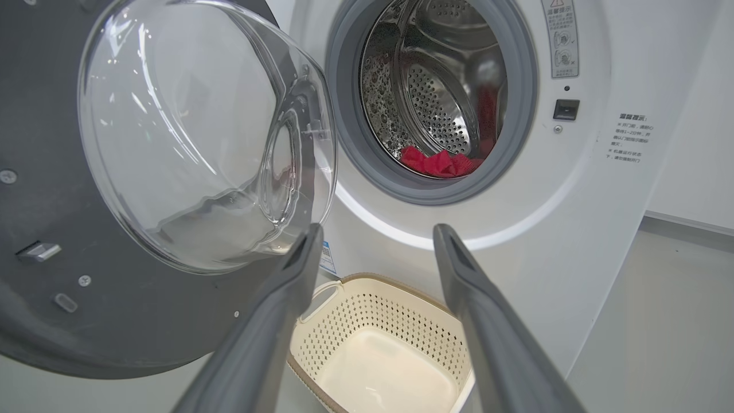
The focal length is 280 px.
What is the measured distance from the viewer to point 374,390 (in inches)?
19.26

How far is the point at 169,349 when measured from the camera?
226 millimetres

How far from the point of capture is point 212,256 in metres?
0.250

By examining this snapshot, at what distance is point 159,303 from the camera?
0.706ft

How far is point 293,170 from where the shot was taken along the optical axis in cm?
29.7

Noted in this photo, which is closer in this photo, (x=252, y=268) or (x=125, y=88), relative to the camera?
(x=125, y=88)

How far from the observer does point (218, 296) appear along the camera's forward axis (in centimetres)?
27.2

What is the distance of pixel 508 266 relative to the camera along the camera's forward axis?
0.393m

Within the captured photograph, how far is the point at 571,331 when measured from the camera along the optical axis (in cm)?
38.7

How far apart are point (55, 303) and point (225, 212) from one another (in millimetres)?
118

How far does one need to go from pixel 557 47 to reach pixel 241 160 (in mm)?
313

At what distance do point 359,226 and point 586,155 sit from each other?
14.14 inches

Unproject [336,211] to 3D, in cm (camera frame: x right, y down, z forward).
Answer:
(-6.0, -3.2, 55.9)

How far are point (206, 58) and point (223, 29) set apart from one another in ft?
0.111

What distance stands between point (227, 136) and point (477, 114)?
0.610 metres

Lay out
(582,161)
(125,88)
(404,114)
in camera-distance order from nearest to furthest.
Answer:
(125,88), (582,161), (404,114)

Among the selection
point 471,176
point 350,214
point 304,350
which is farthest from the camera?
point 350,214

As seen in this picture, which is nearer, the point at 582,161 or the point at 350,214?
the point at 582,161

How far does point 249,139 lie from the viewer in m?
0.247

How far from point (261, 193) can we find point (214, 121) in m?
0.070

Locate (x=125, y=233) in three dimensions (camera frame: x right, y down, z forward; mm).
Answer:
(-166, 5, 189)

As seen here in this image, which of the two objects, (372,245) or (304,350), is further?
(372,245)

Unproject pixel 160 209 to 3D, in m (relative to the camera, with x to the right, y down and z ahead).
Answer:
(-0.150, -0.013, 0.203)
